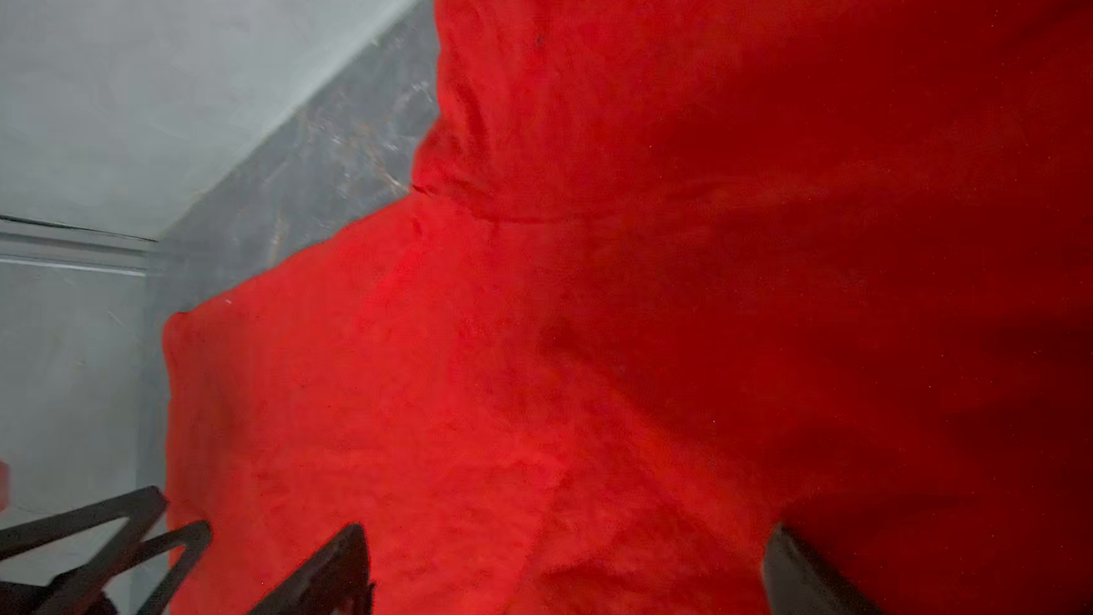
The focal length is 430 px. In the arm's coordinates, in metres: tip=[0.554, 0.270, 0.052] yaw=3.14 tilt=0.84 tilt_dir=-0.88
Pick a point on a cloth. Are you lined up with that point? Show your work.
Cloth: pixel (782, 260)
Going straight down, the gripper lands at: (627, 507)
Error right in the image ≈ 0.044 m
Error up in the image ≈ 0.059 m
Image right, in the arm's axes = (cos(yaw), sin(yaw)) = (cos(3.14), sin(3.14)) = (-1.000, 0.002)
Image up, in the arm's axes = (-sin(yaw), cos(yaw)) = (-0.002, -1.000)
Move = error right × image right + error up × image up = 0.044 × (-1.000, 0.002) + 0.059 × (-0.002, -1.000) = (-0.044, -0.059) m
Goal = tip + move = (0.554, 0.270) + (-0.044, -0.059) = (0.510, 0.211) m
Length of the move = √((-0.044)² + (-0.059)²) = 0.074 m
Lined up (within 0.02 m)? 0.074 ≥ 0.02, so no
